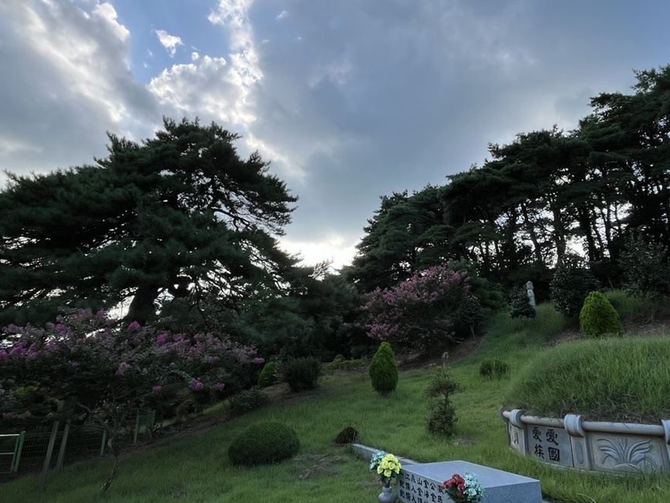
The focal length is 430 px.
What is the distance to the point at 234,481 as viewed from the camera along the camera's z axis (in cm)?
677

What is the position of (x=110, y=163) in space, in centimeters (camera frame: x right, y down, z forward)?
(-656, -264, 1312)

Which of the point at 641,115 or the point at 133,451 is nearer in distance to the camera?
the point at 133,451

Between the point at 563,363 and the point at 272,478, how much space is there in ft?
14.7

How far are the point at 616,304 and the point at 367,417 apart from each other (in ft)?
30.1

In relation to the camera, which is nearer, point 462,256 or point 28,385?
point 28,385

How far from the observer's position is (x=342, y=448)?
7842 millimetres

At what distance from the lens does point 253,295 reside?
485 inches

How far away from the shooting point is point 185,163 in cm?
1297

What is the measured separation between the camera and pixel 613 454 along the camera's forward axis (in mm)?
4242

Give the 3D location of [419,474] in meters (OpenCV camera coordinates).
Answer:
(0.83, 2.12, 4.20)

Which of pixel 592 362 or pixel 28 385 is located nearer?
pixel 592 362

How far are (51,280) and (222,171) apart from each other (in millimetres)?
5331

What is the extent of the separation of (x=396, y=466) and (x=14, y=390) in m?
7.61

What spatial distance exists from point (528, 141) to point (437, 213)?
7.64 metres

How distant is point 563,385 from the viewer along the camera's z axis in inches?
198

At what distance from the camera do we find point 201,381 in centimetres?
971

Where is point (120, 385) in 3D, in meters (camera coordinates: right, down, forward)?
(-3.65, 2.28, 7.91)

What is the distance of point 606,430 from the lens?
4.26 meters

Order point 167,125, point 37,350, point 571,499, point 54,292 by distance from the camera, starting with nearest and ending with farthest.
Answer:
point 571,499 < point 37,350 < point 54,292 < point 167,125

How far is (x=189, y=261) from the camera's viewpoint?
1120 cm

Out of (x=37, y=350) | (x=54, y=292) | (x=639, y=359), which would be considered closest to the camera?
(x=639, y=359)

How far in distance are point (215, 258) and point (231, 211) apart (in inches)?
122
